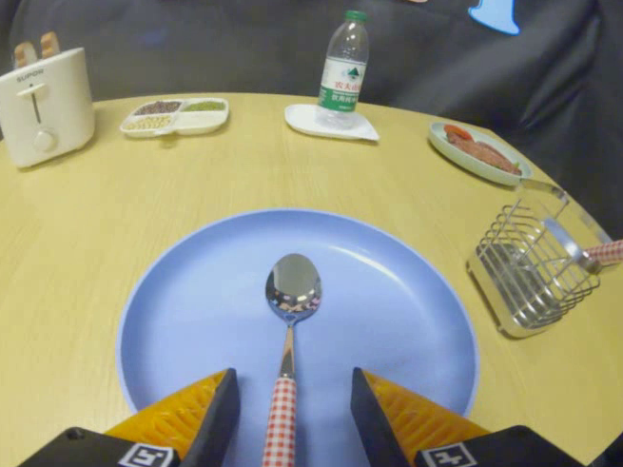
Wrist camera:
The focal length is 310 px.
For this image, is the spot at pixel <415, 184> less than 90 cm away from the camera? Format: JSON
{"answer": true}
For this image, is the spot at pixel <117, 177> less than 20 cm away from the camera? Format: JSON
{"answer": false}
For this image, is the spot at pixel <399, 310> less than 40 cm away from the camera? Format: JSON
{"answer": true}
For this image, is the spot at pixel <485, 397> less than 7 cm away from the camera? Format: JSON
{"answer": false}
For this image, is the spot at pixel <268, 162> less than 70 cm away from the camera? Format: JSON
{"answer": true}
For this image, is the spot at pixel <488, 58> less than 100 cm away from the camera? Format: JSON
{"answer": true}
